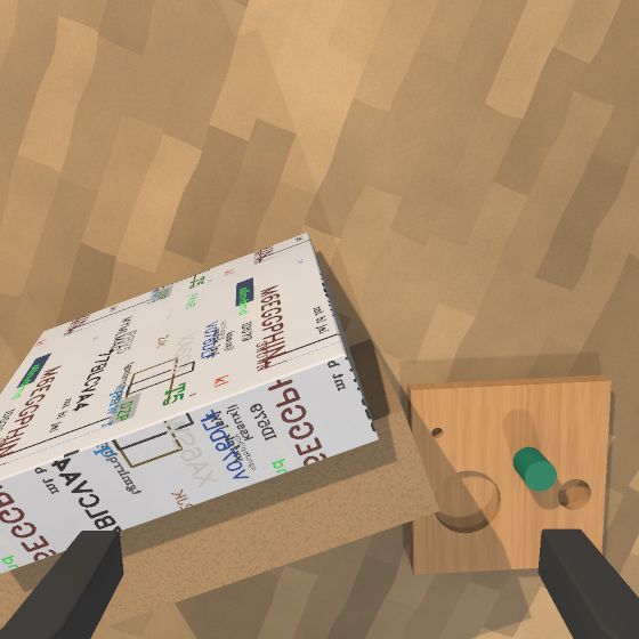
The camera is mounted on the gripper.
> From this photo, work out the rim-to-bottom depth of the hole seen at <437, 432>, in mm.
6 millimetres
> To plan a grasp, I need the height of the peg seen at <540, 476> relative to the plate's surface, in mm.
14 millimetres
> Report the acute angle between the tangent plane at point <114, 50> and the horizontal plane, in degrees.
0 deg
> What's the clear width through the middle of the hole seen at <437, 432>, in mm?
5 millimetres
